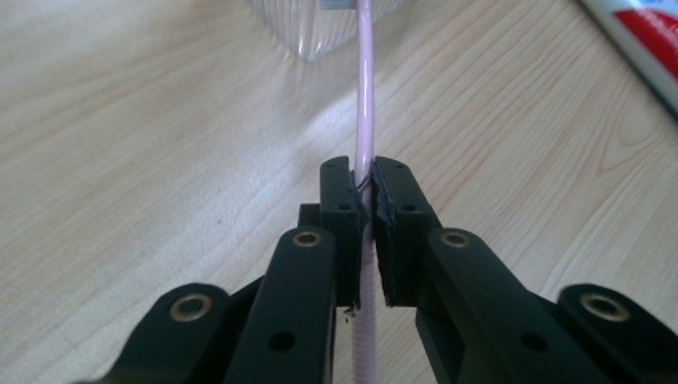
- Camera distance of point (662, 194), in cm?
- 21.6 centimeters
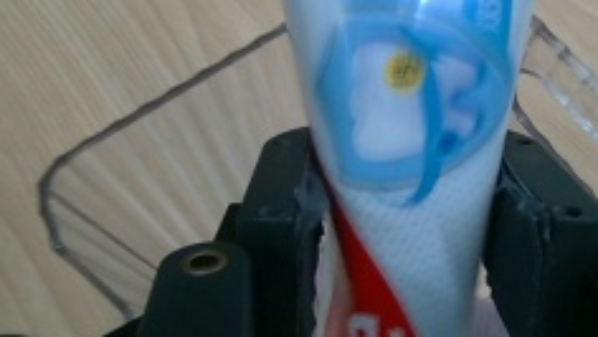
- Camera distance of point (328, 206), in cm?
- 8.2 centimeters
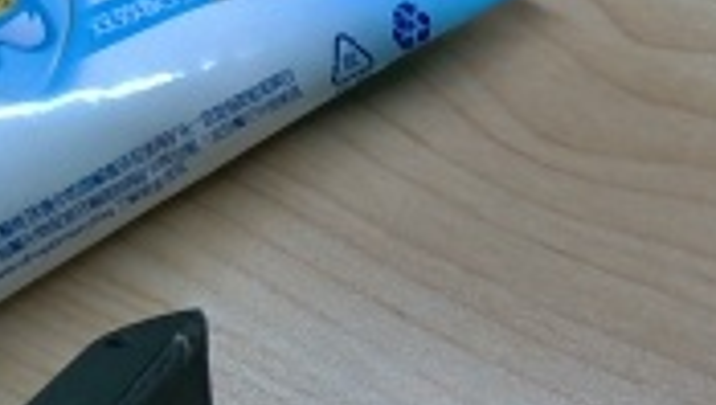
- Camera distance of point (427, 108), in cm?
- 13.6 centimeters
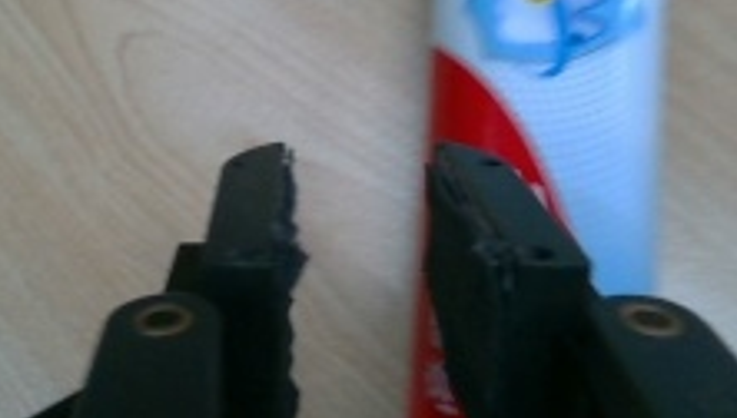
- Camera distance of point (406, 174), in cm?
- 15.7 centimeters
